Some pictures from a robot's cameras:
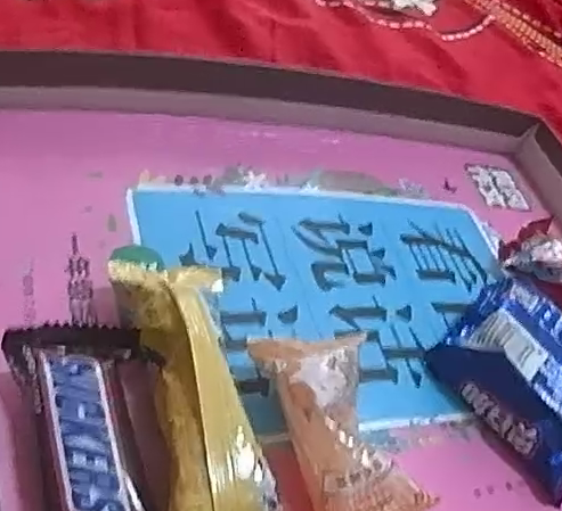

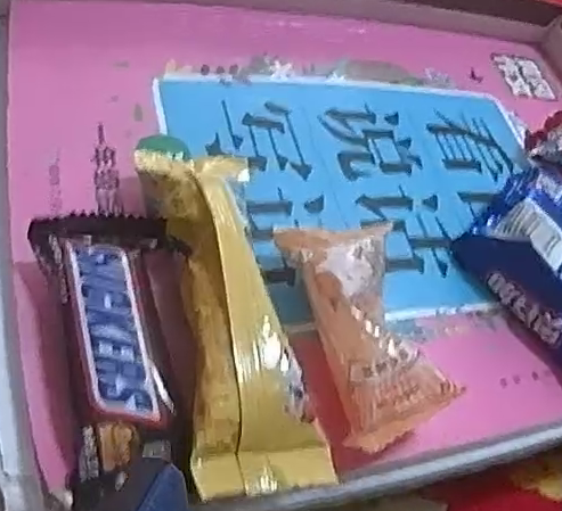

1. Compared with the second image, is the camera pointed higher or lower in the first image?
higher
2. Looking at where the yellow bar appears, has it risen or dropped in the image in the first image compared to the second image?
dropped
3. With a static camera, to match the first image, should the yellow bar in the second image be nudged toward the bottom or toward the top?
toward the bottom
